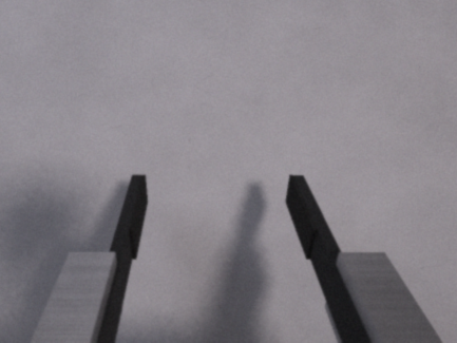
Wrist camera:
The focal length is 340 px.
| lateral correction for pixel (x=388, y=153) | right: 10.6 cm |
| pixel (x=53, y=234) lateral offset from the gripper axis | left: 8.7 cm |
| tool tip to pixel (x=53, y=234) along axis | 0.6 cm |
